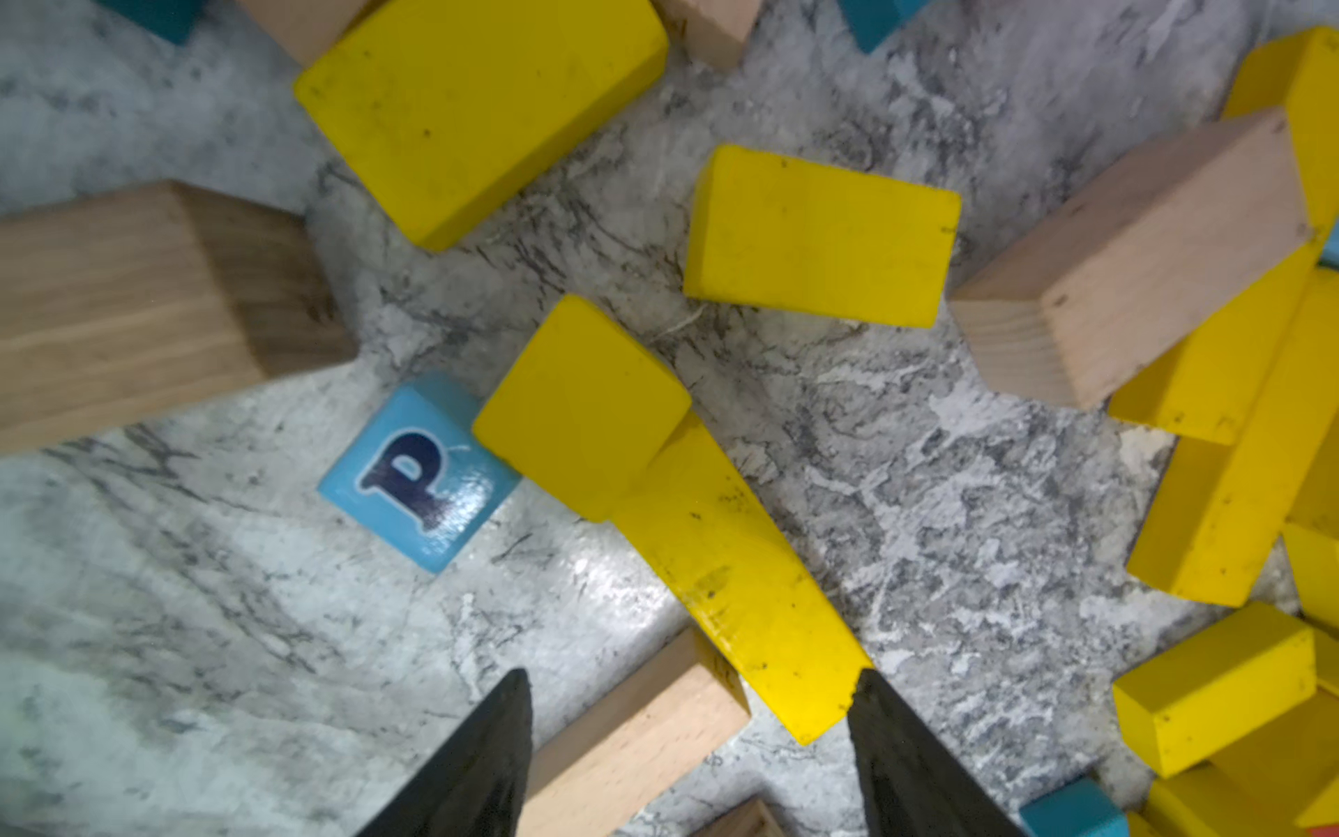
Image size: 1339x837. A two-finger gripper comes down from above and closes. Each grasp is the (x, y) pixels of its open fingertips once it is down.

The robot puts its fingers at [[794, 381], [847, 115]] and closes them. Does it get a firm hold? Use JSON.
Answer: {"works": true}

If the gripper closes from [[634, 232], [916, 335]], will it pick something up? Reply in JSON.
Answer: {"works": true}

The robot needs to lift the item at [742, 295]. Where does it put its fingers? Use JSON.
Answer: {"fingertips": [[776, 363], [817, 127]]}

